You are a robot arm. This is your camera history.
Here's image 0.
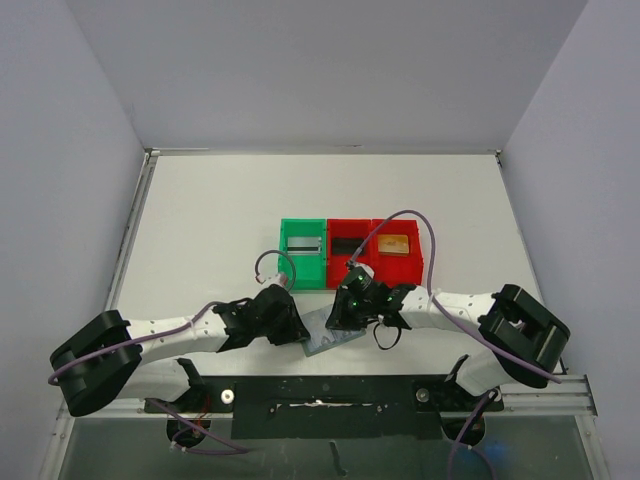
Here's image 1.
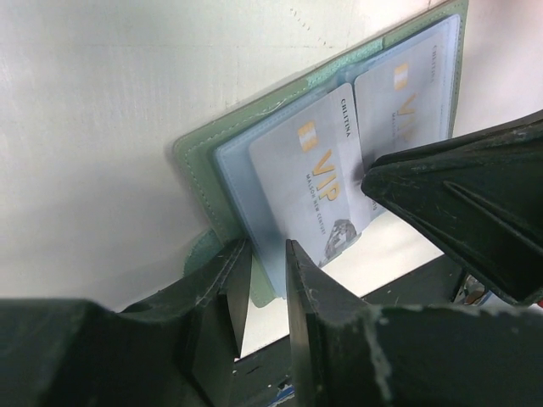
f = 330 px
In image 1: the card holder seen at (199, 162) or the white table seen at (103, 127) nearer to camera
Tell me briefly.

The white table, by the look of it.

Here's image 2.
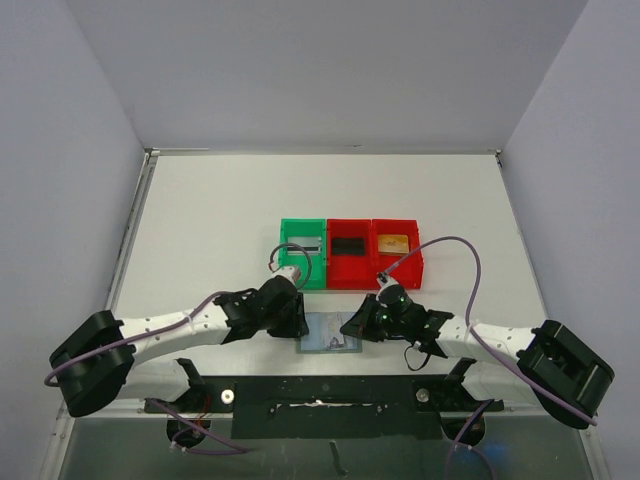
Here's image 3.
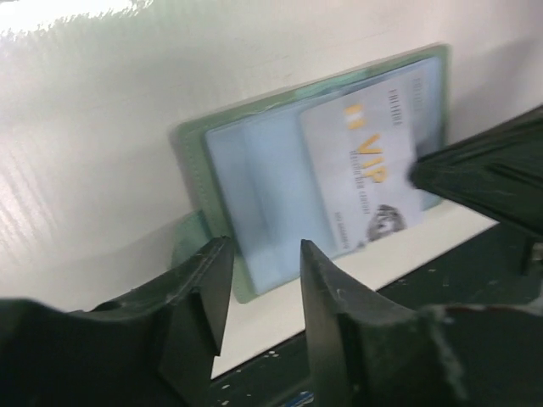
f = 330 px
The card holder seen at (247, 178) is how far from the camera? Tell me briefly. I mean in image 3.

Roughly 6.4 inches.

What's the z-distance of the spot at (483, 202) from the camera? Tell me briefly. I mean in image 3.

Approximately 6.5 inches.

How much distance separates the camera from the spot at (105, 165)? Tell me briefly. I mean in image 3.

The camera is 5.3 inches from the spot at (105, 165).

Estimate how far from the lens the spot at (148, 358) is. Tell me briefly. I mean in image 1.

Its depth is about 1.9 inches.

